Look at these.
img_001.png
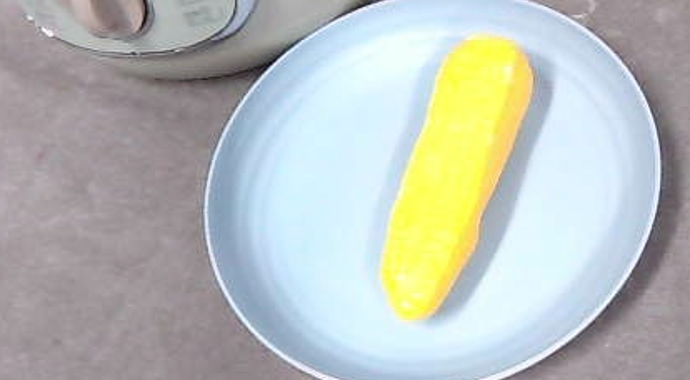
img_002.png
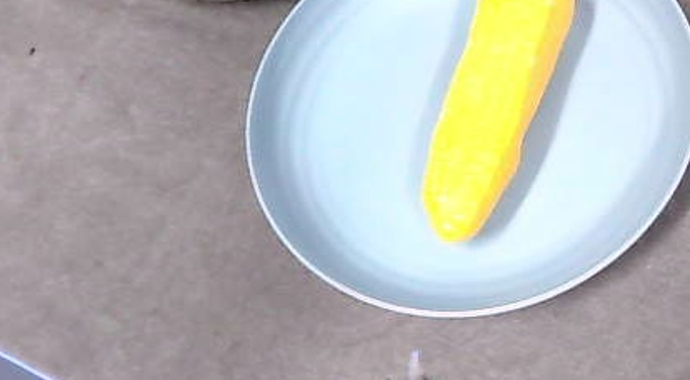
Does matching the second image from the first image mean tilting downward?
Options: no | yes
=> yes
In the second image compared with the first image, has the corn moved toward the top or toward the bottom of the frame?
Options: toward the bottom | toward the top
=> toward the top
